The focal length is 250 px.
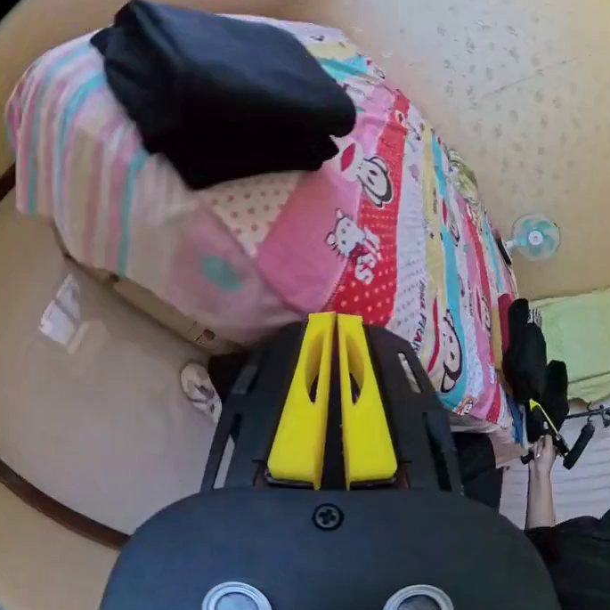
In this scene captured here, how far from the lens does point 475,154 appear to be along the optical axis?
3.856 feet

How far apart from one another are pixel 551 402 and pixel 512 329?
0.327m

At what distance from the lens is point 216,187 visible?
0.864ft

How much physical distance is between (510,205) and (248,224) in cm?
190.1

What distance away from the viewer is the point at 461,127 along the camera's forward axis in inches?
42.96

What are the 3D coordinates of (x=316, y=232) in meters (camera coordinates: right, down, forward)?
(0.014, -0.097, 0.332)

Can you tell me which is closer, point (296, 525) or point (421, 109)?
point (296, 525)

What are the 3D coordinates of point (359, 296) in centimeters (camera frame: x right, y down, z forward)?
(7.4, -1.1, 34.0)

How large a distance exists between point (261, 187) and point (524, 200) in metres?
1.890

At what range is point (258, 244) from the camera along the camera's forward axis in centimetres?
28.5

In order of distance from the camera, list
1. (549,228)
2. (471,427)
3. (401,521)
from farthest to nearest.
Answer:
(549,228) → (471,427) → (401,521)

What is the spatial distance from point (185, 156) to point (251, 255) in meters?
0.133

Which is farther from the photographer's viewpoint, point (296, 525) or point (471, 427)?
point (471, 427)

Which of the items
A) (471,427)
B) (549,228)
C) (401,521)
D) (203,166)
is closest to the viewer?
(401,521)

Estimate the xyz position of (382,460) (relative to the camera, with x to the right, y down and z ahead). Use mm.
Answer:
(20, 43, 58)

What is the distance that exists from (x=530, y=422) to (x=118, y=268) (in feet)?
3.905

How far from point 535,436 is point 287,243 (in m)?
1.073

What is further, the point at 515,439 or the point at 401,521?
the point at 515,439

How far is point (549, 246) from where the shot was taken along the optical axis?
1088 millimetres

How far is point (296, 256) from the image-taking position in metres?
0.310

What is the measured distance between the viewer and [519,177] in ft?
3.683

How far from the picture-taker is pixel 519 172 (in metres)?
1.100

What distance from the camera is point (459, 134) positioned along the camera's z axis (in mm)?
1131
